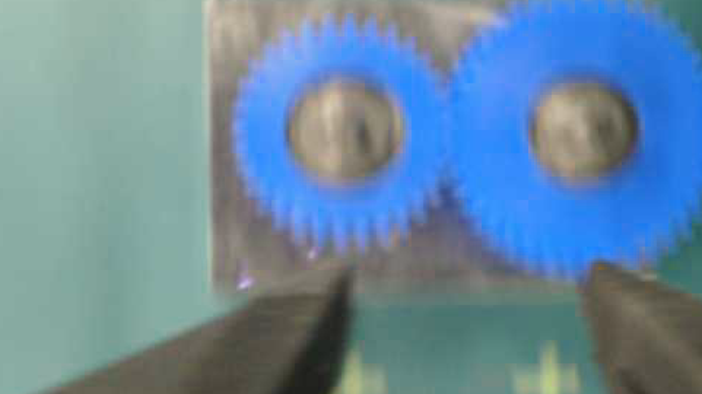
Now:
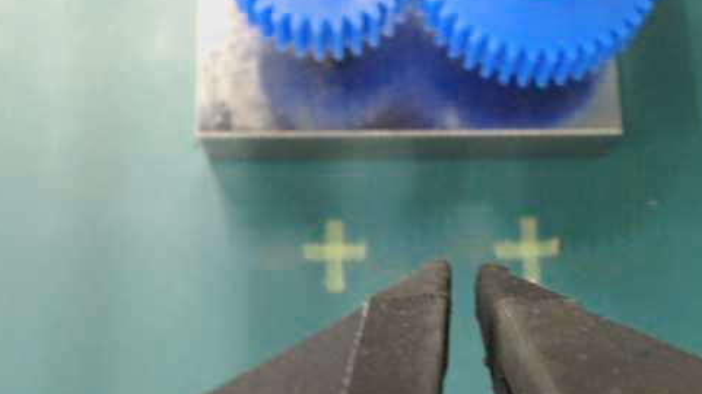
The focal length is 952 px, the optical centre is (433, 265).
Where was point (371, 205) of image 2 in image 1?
[390, 337]
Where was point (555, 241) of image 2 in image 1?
[575, 373]
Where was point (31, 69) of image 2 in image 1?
[26, 185]
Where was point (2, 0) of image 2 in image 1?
out of view
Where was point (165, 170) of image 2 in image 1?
[177, 301]
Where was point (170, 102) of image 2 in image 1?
[178, 225]
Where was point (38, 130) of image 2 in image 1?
[40, 256]
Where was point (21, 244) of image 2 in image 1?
[32, 381]
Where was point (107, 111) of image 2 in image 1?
[112, 235]
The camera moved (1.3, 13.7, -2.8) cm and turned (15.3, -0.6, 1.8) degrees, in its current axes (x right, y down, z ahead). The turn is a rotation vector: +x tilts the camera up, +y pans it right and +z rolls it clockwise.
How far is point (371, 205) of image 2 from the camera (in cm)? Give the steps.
In image 1: (390, 337)
Lens distortion: small
Without the rotation = (390, 337) rotated by (-15.3, 0.6, -1.8) degrees = (404, 606)
Parallax in y = 606 - 205 = 401 px
Pixels from centre = 606 - 265 = 341 px
Depth = (focal length * move down - pixels from centre * move ahead) / parallax = (952 * 13.7 - 341 * (-2.8)) / 401 = (13042.4 - (-954.8)) / 401 = 13997.2 / 401 = 34.9 cm
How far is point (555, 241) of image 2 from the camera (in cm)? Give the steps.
In image 1: (575, 373)
Lens distortion: small
Without the rotation = (575, 373) rotated by (-15.3, 0.6, -1.8) degrees = (603, 640)
Parallax in y = 640 - 241 = 399 px
Pixels from centre = 640 - 265 = 375 px
Depth = (focal length * move down - pixels from centre * move ahead) / parallax = (952 * 13.7 - 375 * (-2.8)) / 399 = (13042.4 - (-1050)) / 399 = 14092.4 / 399 = 35.3 cm
